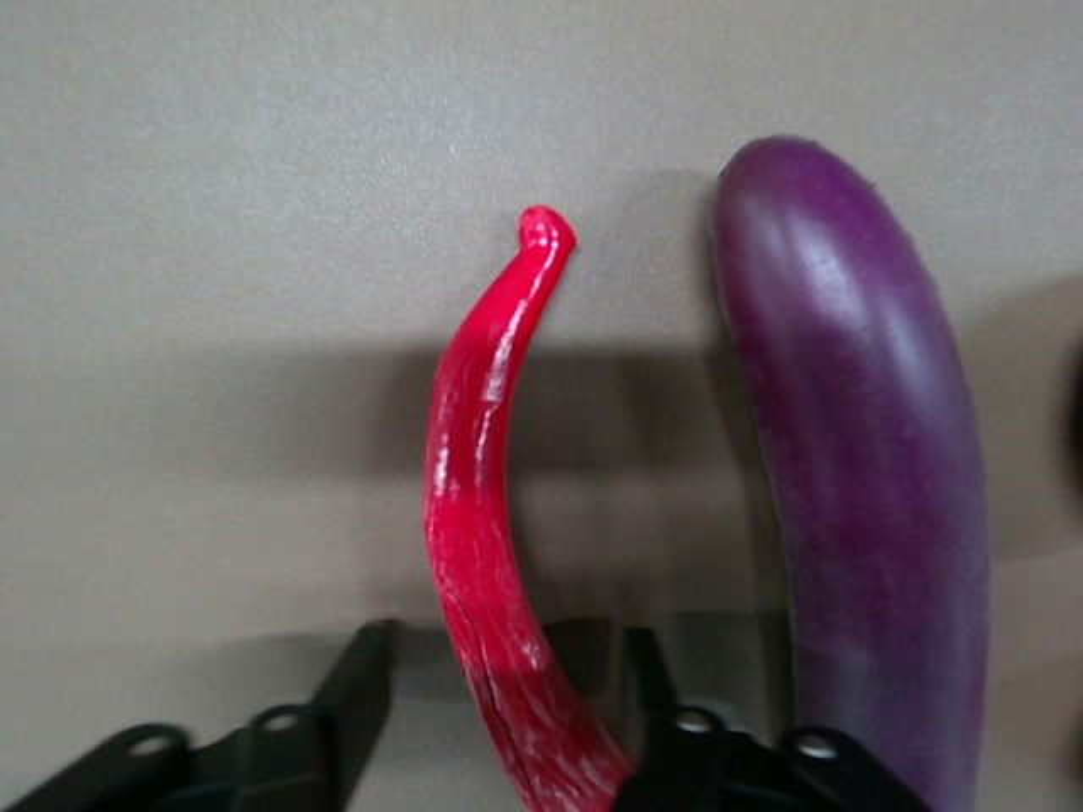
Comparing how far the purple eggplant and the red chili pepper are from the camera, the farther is the red chili pepper.
